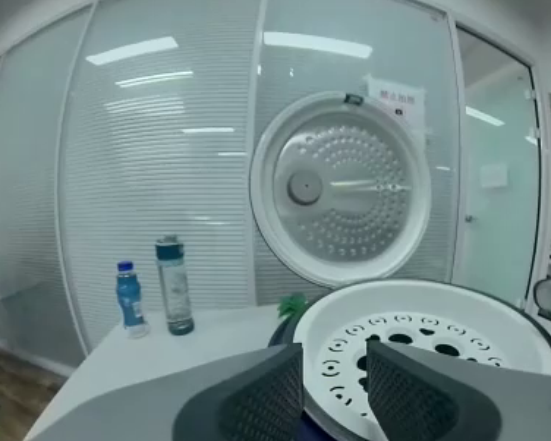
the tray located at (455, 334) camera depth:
16 centimetres.
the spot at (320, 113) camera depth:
27 centimetres.
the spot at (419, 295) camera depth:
20 centimetres.
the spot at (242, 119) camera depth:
96 centimetres.
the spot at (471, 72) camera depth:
99 centimetres.
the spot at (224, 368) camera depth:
8 centimetres.
